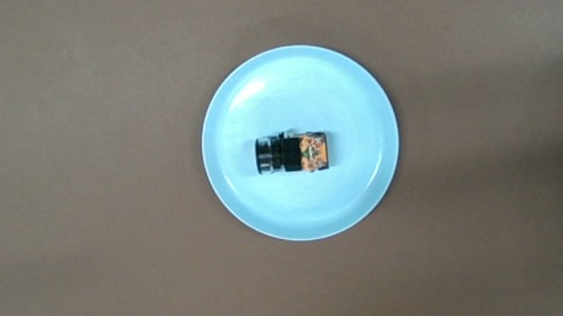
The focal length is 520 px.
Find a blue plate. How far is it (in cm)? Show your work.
Location: (291, 89)
Edge pixels: (202, 142), (397, 142)
Size in pixels = 397 - 202 = 195 px
Real size: about 18.6 cm
Distance = focal length * real size / size in pixels = 520 * 18.6 / 195 = 49.6 cm
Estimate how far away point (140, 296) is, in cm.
54.3
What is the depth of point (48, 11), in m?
0.500
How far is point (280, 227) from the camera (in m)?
0.508
